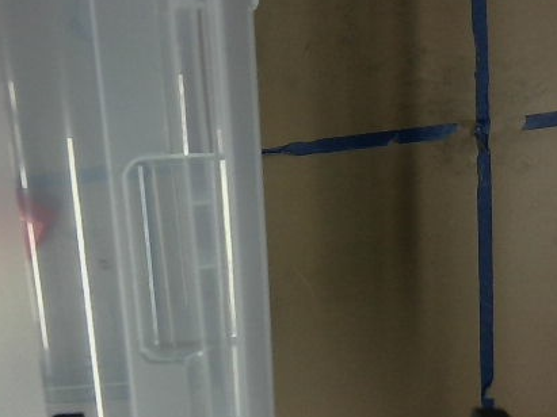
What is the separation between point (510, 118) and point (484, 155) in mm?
29

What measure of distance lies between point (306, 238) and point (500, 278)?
14.3cm

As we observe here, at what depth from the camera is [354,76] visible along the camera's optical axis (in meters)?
0.42

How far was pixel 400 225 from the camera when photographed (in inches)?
17.51

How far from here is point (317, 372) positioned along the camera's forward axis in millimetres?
466

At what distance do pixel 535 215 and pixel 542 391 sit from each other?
138mm

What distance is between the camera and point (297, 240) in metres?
0.44

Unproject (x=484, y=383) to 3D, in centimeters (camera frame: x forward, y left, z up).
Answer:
(48.0, -15.2, -13.0)

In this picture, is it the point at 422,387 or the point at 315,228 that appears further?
the point at 422,387

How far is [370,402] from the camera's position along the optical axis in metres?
0.48

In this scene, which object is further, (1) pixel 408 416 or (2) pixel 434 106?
(1) pixel 408 416

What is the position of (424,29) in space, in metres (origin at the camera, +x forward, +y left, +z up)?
(0.414, -0.095, 0.117)

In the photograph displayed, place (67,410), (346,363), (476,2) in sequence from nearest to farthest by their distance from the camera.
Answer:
(67,410) → (476,2) → (346,363)

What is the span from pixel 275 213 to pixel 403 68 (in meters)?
0.13

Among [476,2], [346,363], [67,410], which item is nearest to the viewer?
[67,410]

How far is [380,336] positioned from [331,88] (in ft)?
0.60

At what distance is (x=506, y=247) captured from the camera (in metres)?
0.46

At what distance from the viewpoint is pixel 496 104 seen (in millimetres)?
431

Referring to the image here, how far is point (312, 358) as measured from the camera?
18.23 inches

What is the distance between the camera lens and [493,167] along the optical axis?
1.446 feet

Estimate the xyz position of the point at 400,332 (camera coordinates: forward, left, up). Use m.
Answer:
(0.464, -0.088, -0.090)

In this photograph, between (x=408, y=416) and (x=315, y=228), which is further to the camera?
(x=408, y=416)

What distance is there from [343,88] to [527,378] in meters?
0.26
